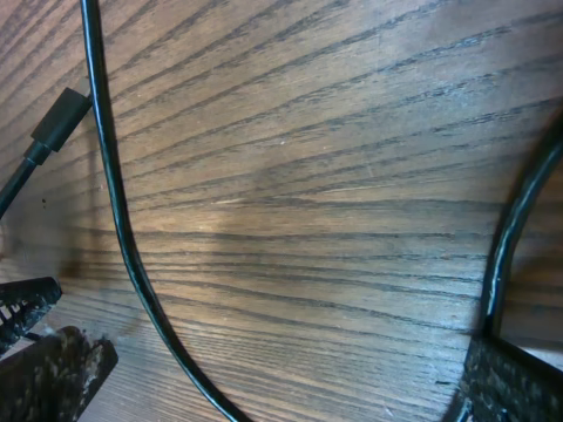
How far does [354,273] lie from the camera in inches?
4.48

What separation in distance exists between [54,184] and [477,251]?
0.590 feet

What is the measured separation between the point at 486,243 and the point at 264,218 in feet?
0.209

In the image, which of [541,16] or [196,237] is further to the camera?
[196,237]

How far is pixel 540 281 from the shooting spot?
8.8 cm

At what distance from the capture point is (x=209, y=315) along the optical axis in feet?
0.515

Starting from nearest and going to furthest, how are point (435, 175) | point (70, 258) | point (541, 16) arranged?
point (541, 16) → point (435, 175) → point (70, 258)

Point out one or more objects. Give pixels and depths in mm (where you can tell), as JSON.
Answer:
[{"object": "cable", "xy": [122, 223]}, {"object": "black plug", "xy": [59, 117], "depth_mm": 135}]

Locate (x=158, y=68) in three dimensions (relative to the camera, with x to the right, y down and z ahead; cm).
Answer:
(-4.0, -4.6, 12.2)

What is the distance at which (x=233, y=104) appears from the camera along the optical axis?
0.113m

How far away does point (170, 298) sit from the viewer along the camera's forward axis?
166mm

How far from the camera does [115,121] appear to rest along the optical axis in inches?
5.59

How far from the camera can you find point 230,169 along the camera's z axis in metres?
0.123

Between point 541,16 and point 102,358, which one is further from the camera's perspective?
point 102,358

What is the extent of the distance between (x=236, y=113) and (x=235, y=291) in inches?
2.61

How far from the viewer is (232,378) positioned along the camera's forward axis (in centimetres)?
16.5

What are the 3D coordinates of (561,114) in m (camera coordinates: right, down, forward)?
(0.056, -0.019, 0.075)

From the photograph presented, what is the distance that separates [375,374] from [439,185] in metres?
0.068
